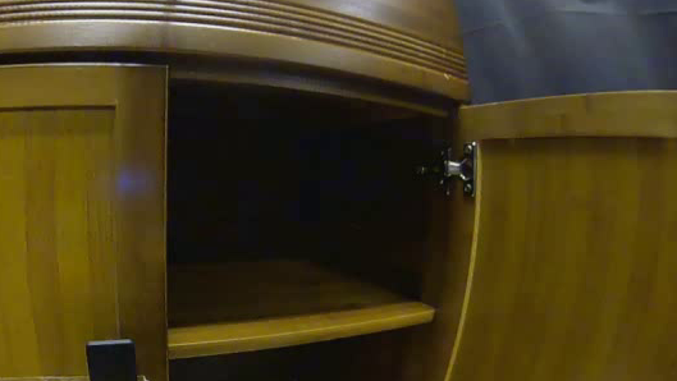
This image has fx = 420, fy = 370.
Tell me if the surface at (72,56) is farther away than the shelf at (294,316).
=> nope
